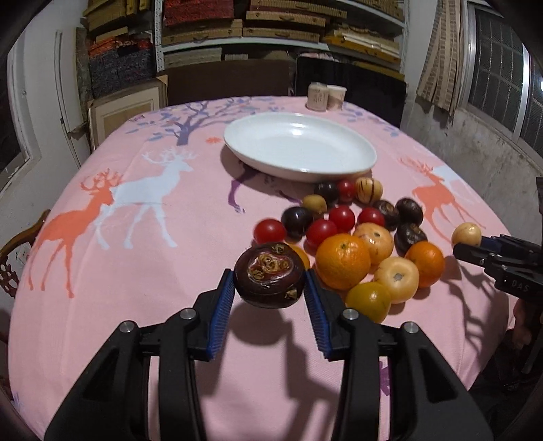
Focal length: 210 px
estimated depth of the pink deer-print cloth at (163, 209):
9 inches.
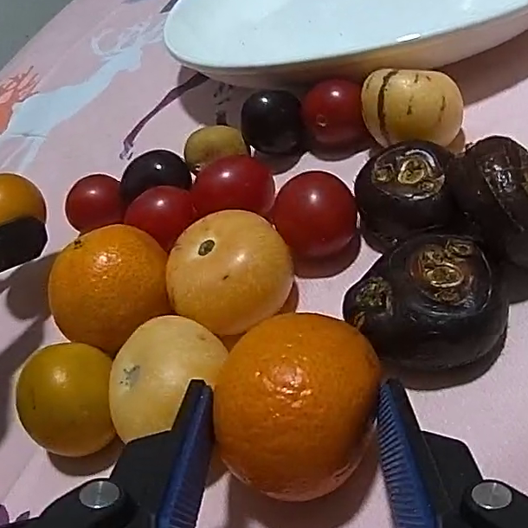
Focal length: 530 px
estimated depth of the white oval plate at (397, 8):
11 inches.
